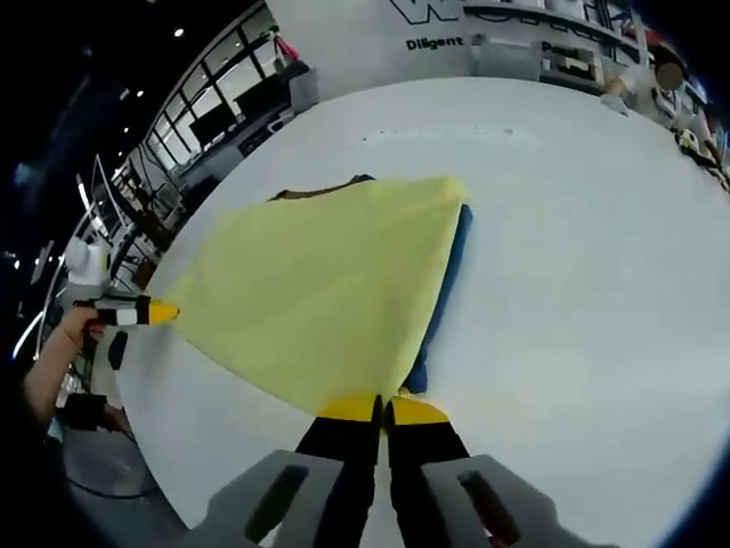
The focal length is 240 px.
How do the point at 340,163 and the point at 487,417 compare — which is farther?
the point at 340,163

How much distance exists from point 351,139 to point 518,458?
0.465 metres

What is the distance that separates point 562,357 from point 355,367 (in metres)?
0.125

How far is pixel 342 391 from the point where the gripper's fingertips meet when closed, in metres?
0.032

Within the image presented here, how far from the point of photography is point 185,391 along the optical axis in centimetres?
17.4

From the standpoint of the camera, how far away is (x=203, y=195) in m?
1.859

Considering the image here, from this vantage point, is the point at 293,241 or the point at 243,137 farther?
the point at 243,137

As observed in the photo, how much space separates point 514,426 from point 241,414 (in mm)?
187

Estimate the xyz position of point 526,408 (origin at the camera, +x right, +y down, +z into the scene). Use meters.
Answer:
(0.081, 0.067, 0.102)

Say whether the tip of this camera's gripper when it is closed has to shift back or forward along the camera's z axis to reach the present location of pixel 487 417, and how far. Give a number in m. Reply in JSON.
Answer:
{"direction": "back", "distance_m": 0.021}

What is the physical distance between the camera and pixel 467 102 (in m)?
0.369

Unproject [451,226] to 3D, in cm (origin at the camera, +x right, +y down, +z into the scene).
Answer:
(5.2, -4.2, 16.3)

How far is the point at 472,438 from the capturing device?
0.103m

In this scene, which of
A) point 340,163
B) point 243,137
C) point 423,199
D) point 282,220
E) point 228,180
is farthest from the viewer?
point 243,137

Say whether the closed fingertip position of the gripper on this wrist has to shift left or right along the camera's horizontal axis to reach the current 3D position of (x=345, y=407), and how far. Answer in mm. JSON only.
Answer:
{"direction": "left", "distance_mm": 26}

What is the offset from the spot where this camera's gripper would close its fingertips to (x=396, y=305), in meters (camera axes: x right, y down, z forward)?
(-0.001, -0.044, 0.017)

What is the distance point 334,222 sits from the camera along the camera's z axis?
21.0 cm

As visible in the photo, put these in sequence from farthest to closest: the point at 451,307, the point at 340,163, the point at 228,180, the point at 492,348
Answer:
1. the point at 228,180
2. the point at 340,163
3. the point at 451,307
4. the point at 492,348

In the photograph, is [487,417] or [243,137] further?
[243,137]

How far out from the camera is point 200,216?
0.445 metres

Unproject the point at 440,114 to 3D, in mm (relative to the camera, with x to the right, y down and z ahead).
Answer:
(113, -311, 345)

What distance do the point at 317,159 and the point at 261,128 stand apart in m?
1.994

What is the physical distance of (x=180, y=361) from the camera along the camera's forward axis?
7.83 inches

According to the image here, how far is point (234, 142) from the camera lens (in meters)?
1.467

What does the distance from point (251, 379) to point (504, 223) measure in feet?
0.775

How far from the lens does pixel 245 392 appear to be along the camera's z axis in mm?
154

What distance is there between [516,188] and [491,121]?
0.203 m
